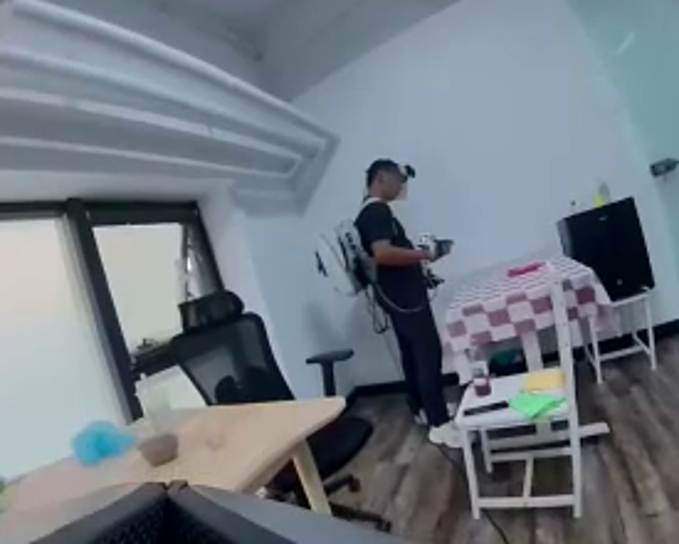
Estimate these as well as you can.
What distance is pixel (359, 13) from the camera at?
[a] 1.78 meters [b] 0.79 meters [c] 2.66 meters [d] 1.18 meters
Answer:
c
When you look at this photo, can you tell me which of the two, pixel (122, 157) or the bowl at (159, 451), is positioned farther away from the camera that took it?
[a] pixel (122, 157) [b] the bowl at (159, 451)
Answer:
a
Is pixel (346, 152) nearer than 4.8 meters to the camera or not?
[a] Yes [b] No
Answer:
a
